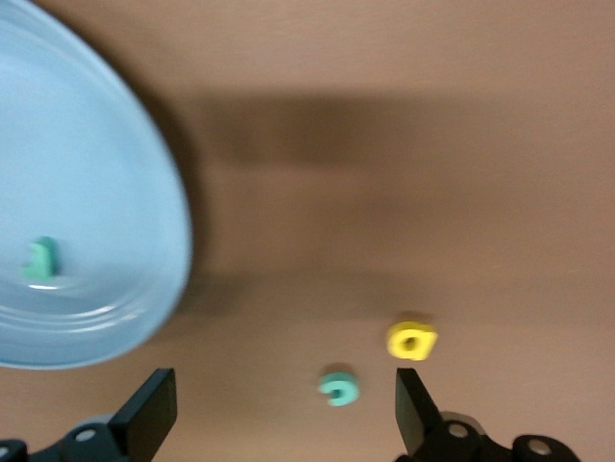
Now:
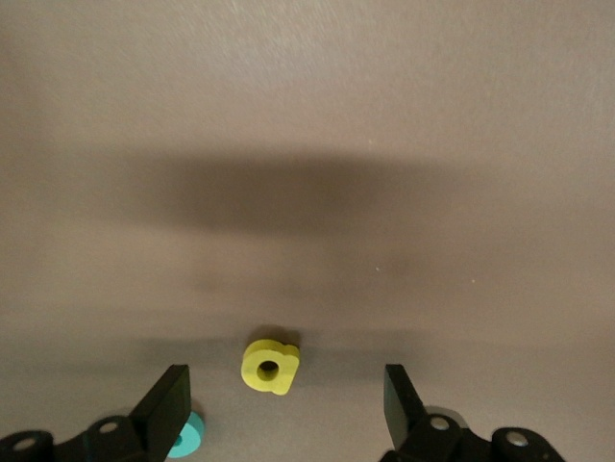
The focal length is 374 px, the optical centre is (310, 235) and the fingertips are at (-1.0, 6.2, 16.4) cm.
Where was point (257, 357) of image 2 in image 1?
[401, 335]
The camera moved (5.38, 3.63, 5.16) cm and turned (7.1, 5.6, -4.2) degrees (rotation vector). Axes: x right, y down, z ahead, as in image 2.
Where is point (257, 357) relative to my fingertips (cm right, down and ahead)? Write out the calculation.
Match in image 1: (401, 335)
Lens distortion: small
Corrected for the turn = (401, 335) rotated by (-7.1, -5.6, 4.2) degrees = (357, 390)
Disparity in x = 357 − 257 = 100 px
Pixels from centre = 357 − 310 = 47 px
Depth = (focal length × move right − pixels from centre × move ahead) ÷ disparity = (374 × 5.38 − 47 × 5.16) ÷ 100 = (2012.12 − 242.52) ÷ 100 = 1769.6 ÷ 100 = 17.7 cm
Right of the camera = (x − centre x) × depth ÷ focal length = (257 − 310) × 17.7 ÷ 374 = -2.5 cm
Down from the camera = (y − centre y) × depth ÷ focal length = (357 − 235) × 17.7 ÷ 374 = 5.8 cm
Offset = (right, down, depth) − fingertips = (-2.5, 5.8, 17.7) − (-1.0, 6.2, 16.4) = (-1.5, -0.4, 1.3) cm
Would closing now pinch that exact spot? maybe
